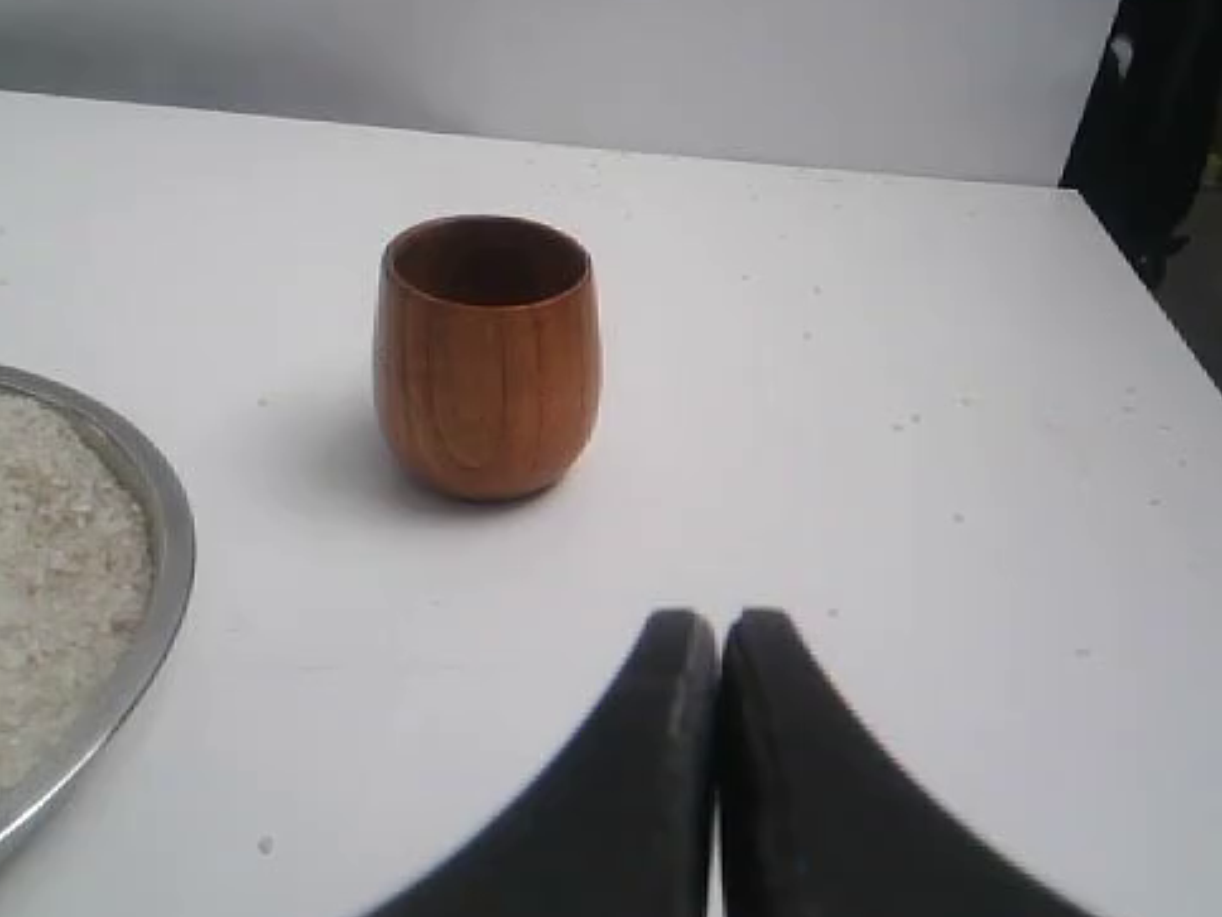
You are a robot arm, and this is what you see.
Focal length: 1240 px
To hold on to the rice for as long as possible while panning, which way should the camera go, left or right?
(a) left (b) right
(a)

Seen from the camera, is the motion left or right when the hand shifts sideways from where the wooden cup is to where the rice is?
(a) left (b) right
(a)

